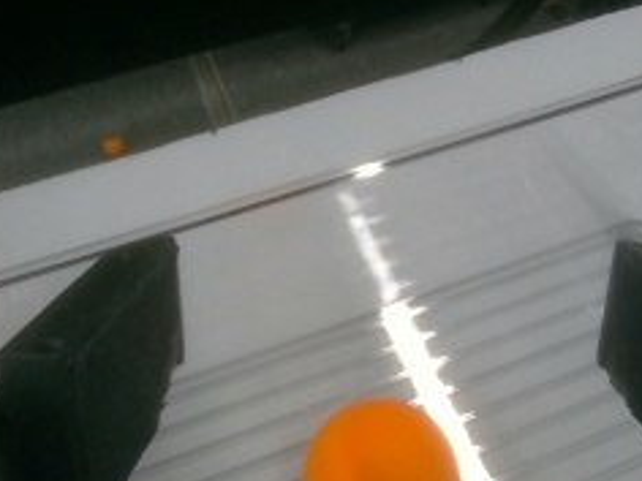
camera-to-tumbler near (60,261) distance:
Not in the image.
